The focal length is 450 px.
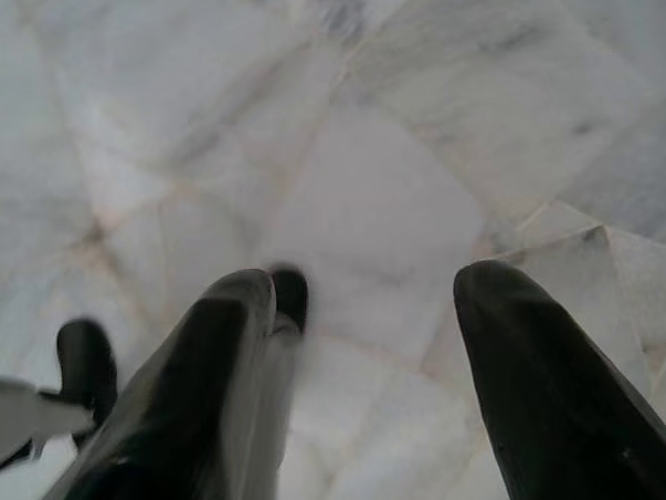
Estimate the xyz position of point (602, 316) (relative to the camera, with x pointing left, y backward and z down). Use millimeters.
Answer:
(-402, -671, 100)

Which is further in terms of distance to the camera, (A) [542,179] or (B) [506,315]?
(A) [542,179]

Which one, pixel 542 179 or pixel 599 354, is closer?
pixel 599 354

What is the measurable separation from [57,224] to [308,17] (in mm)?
497

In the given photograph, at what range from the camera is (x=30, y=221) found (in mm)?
669

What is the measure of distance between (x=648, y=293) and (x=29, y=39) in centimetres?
103.4

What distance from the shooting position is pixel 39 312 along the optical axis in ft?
2.157

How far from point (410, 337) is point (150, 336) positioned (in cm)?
37.9

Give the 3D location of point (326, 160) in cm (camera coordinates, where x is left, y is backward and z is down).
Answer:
(1.0, -67.3, -13.4)

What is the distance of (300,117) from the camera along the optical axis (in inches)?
26.70

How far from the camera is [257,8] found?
0.692 metres

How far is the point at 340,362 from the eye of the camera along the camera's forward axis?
65.5 centimetres

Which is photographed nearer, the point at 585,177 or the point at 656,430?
the point at 656,430

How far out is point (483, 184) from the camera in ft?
2.210

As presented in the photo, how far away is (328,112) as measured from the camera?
2.226 ft

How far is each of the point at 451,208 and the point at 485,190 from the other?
5.9 centimetres

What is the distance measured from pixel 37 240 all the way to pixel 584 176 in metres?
0.834

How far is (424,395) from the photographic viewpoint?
0.655 m

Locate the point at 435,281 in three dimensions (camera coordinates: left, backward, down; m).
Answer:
(-0.151, -0.663, 0.046)

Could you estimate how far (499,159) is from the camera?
67.7 centimetres

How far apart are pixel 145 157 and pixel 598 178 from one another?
27.16 inches
